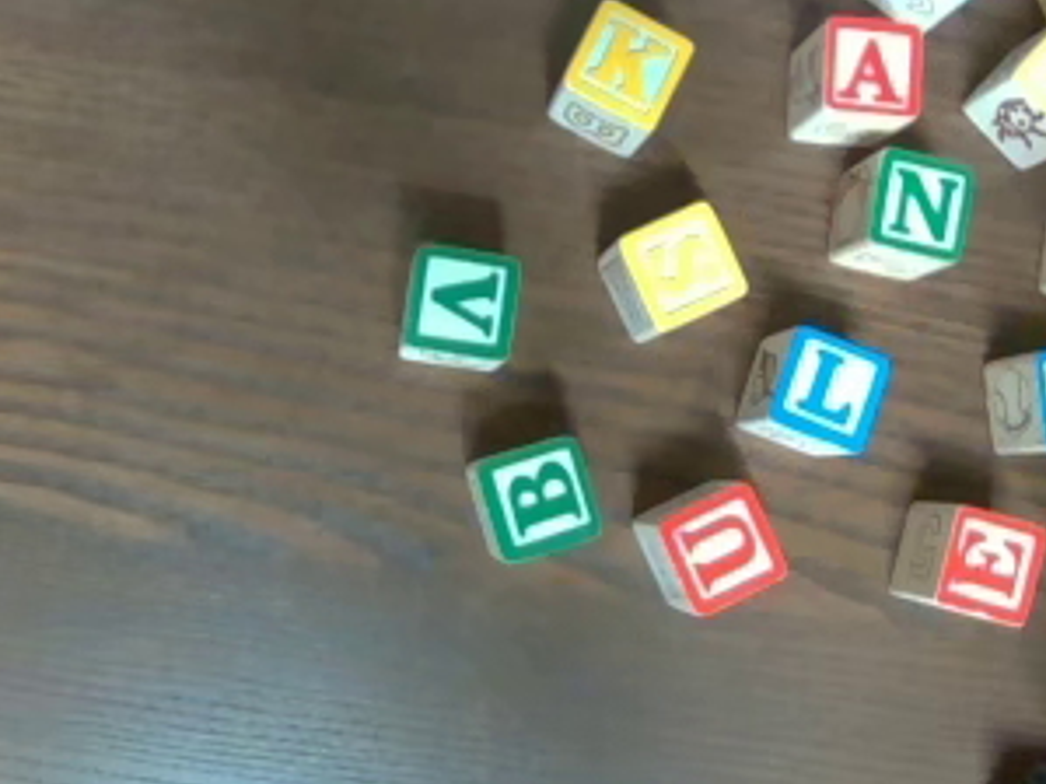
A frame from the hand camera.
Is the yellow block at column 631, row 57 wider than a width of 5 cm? nope
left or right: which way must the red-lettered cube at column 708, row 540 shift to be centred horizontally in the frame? left
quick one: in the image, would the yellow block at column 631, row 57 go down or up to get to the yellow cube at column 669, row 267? down
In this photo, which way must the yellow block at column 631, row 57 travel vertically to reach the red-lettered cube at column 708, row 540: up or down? down
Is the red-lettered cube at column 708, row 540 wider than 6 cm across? nope
